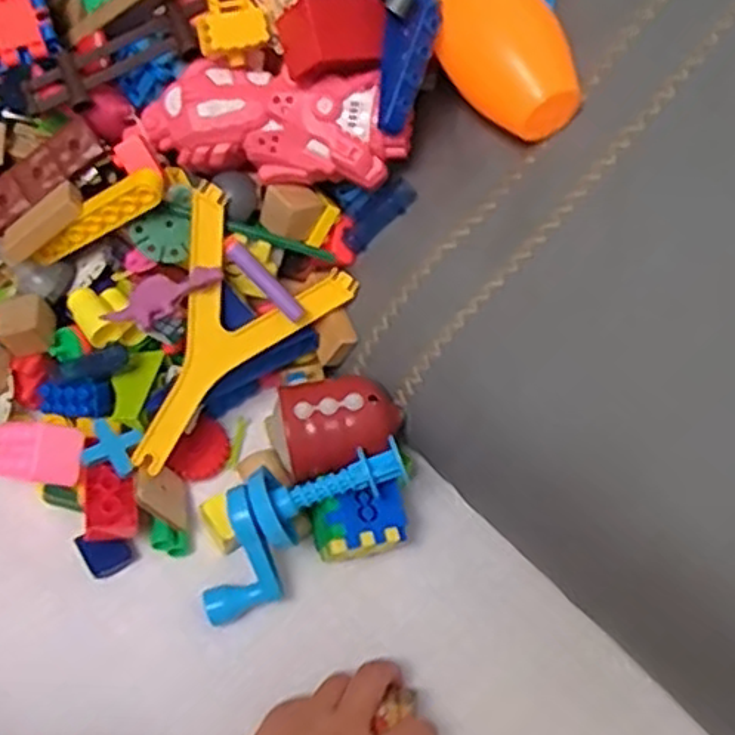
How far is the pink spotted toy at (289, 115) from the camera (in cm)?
55.0
